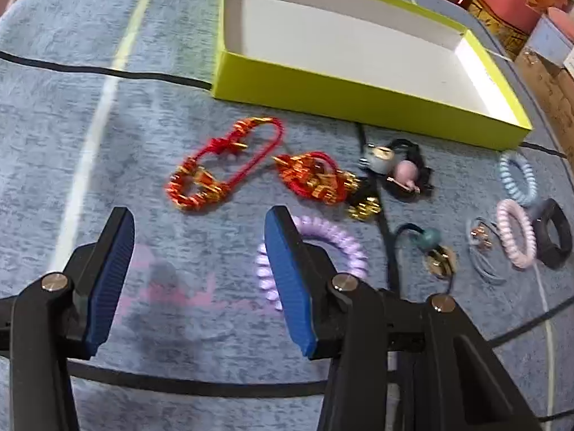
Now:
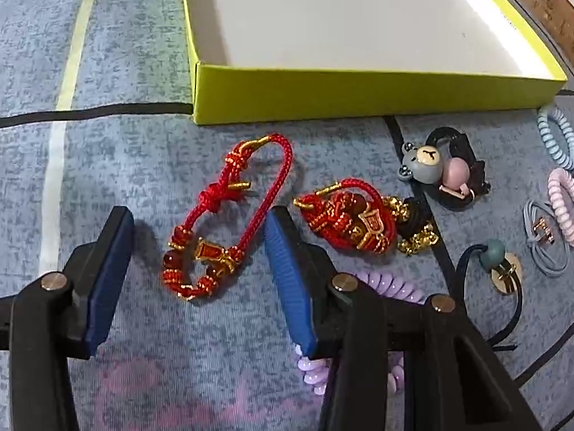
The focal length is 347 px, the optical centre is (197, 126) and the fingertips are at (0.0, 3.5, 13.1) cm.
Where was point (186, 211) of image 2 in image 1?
[195, 149]
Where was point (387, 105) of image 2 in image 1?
[359, 113]
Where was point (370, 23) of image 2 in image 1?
[364, 58]
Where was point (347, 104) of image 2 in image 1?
[327, 105]
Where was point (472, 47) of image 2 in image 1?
[450, 92]
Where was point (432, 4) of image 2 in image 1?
[425, 55]
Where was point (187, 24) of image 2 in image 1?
[220, 30]
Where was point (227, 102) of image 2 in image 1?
[238, 83]
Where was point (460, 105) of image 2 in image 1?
[424, 129]
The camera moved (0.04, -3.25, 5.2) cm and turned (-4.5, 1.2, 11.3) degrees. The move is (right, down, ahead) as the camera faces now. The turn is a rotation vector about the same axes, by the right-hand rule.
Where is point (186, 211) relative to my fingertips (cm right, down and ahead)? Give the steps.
Same point in image 1: (195, 149)
Lens distortion: small
With the camera's turn undone = (195, 149) rotated by (4.5, -1.2, -11.3) degrees = (190, 123)
Disparity in y = 123 - 211 = -88 px
Pixels from centre = 123 - 126 = -3 px
Depth = (focal length · move down - pixels from centre · move ahead) / disparity = (347 · (-3.25) - (-3) · 5.2) / (-88) = (-1127.75 - (-15.6)) / (-88) = -1112.15 / (-88) = 12.6 cm
Right of the camera = (x - centre x) · depth / focal length = (186 - 197) · 12.6 / 347 = -0.4 cm
Down from the camera = (y - centre y) · depth / focal length = (211 - 126) · 12.6 / 347 = 3.1 cm
Offset = (right, down, depth) - fingertips = (-0.4, 3.1, 12.6) - (0.0, 3.5, 13.1) = (-0.4, -0.4, -0.5) cm
Is that point where the fingertips would close? yes
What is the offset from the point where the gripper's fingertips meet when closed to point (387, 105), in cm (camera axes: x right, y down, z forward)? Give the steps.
Same point in image 1: (359, 113)
Lens distortion: noticeable, but triangulation still works here
With the camera's turn undone = (359, 113) rotated by (4.5, -1.2, -11.3) degrees = (343, 55)
Disparity in y = 55 - 105 = -50 px
Pixels from centre = 55 - 126 = -71 px
Depth = (focal length · move down - pixels from centre · move ahead) / disparity = (347 · (-3.25) - (-71) · 5.2) / (-50) = (-1127.75 - (-369.2)) / (-50) = -758.55 / (-50) = 15.2 cm
Right of the camera ≈ 9.3 cm
Down from the camera ≈ -1.0 cm
Offset = (right, down, depth) - fingertips = (9.3, -1.0, 15.2) - (0.0, 3.5, 13.1) = (9.3, -4.5, 2.1) cm
Is that point where the fingertips would close? no
